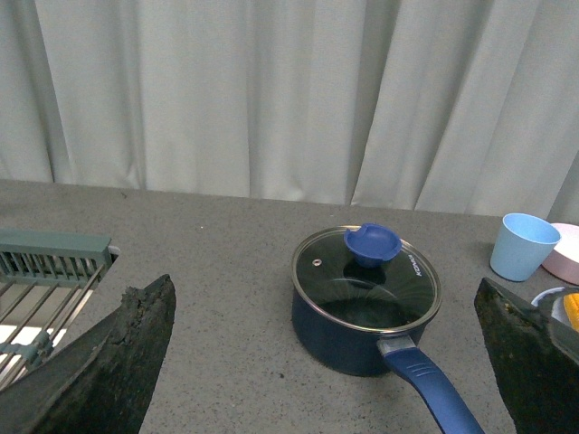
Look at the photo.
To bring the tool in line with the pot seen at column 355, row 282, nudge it right.
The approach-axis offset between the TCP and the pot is 25 cm.
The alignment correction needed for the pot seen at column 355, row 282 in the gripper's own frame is 7 cm to the right and 20 cm down.
